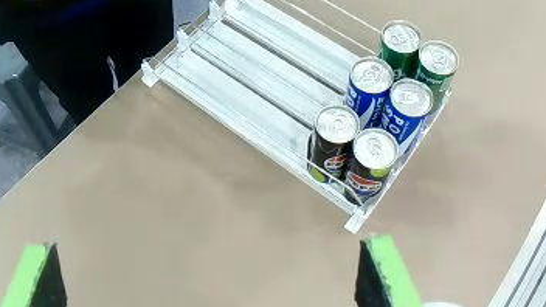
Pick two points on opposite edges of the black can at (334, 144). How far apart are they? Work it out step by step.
Actual size: about 4.8 cm
Edge pixels: (310, 136), (350, 150)
Apparent size = sqrt((350 - 310)^2 + (150 - 136)^2) = 42 px
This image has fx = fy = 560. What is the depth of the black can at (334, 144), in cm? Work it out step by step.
Depth = focal length * actual size / apparent size = 560 * 4.8 / 42 = 64.0 cm
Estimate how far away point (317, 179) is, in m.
0.703
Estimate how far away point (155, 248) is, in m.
0.679
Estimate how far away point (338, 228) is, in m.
0.677
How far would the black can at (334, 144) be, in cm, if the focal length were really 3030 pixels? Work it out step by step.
Depth = focal length * actual size / apparent size = 3030 * 4.8 / 42 = 346.3 cm
